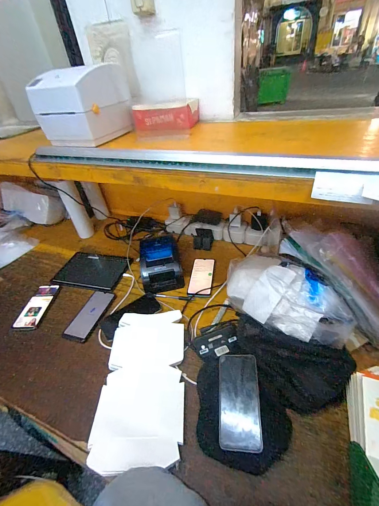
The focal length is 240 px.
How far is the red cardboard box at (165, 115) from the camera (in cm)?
73.9
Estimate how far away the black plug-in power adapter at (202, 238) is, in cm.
90.7
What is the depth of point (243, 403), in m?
0.469
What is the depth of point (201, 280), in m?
0.786
